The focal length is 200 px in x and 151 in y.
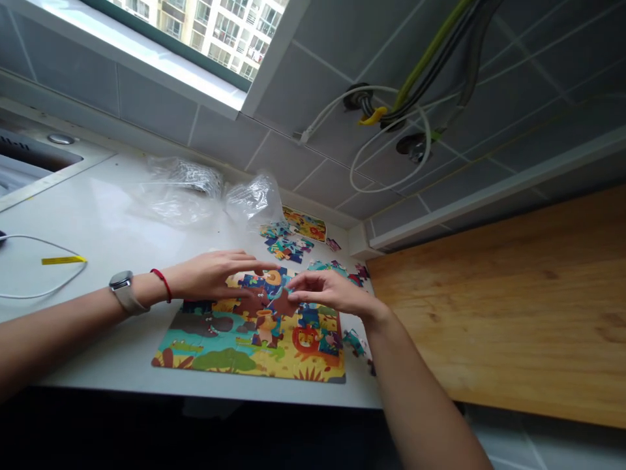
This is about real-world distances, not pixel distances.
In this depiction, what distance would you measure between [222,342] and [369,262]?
46.6 centimetres

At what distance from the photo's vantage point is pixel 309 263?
0.506m

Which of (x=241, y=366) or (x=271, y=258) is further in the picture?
(x=271, y=258)

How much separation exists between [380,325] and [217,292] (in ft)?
0.771

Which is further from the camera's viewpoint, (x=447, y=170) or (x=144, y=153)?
(x=447, y=170)

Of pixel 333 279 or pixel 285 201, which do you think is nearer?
pixel 333 279

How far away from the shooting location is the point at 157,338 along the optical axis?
24.2cm

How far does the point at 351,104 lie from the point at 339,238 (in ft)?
1.402

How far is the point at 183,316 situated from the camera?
27.5cm

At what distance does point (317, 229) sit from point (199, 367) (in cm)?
46.2

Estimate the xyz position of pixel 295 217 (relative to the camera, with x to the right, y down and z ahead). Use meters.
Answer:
(-0.054, -0.069, 0.585)

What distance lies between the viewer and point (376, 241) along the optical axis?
597 mm

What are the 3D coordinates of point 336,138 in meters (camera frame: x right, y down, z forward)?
(0.046, -0.265, 0.428)

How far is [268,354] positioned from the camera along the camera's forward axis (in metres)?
0.321

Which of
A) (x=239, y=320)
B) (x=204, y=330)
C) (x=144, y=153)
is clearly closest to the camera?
(x=204, y=330)

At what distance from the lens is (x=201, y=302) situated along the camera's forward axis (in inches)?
11.81

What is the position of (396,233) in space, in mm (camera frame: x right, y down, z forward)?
(207, -7, 567)

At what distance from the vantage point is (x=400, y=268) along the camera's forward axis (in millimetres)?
554

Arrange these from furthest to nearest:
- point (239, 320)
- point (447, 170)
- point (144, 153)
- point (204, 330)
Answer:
point (447, 170) > point (144, 153) > point (239, 320) > point (204, 330)

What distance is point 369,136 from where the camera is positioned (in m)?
0.433

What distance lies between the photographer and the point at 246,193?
1.298ft

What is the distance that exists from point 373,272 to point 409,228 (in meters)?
0.186

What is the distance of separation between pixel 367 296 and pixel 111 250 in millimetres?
402
